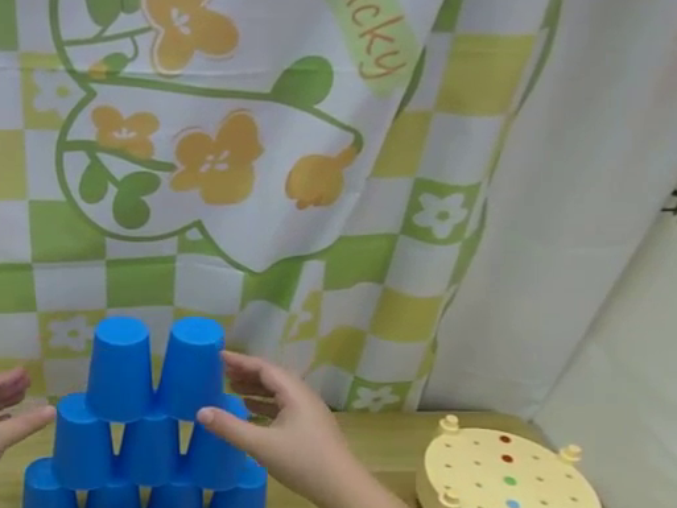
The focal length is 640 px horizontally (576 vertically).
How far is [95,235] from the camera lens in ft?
1.910

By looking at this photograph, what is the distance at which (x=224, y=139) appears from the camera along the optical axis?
0.582 meters

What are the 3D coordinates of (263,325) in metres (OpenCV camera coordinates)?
(-0.077, 0.085, 0.689)

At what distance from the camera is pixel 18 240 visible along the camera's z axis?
1.863 feet

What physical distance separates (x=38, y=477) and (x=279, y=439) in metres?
0.259

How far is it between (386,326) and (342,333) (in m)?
0.049

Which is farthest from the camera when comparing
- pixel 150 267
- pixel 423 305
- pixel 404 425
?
pixel 404 425

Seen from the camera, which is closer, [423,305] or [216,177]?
[216,177]

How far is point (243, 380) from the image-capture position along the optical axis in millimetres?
482

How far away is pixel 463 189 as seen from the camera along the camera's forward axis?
2.190ft

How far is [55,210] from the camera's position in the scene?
56.6 cm

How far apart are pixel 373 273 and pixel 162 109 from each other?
0.305m

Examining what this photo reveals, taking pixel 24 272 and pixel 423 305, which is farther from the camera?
pixel 423 305

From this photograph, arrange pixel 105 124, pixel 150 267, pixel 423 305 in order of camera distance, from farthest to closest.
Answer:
pixel 423 305 > pixel 150 267 > pixel 105 124

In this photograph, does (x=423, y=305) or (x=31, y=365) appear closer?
(x=31, y=365)

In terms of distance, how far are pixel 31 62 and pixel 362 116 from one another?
285 millimetres

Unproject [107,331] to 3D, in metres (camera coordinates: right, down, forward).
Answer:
(-0.179, 0.067, 0.481)

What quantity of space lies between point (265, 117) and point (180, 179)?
0.317ft

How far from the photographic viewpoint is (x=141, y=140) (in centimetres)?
55.2

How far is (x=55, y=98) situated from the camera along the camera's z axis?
0.527 meters

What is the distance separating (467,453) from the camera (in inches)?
27.48

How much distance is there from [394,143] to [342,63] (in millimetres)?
109

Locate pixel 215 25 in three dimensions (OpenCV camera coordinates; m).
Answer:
(-0.097, -0.201, 0.518)
